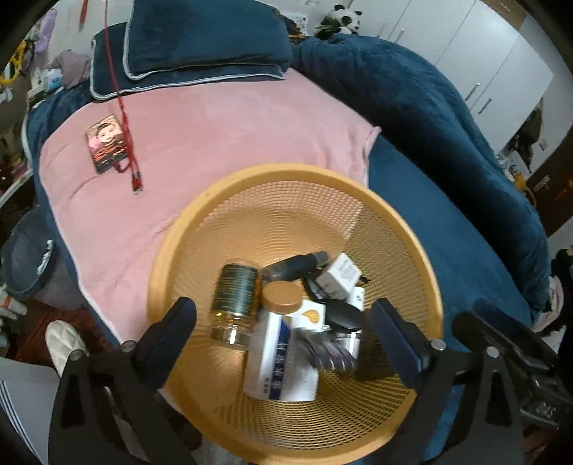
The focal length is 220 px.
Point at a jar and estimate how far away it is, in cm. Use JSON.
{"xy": [235, 297], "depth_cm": 18.9}
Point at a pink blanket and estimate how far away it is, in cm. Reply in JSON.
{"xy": [196, 134], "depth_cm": 33.5}
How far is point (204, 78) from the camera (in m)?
0.45
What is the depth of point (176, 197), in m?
0.26
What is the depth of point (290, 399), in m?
0.15
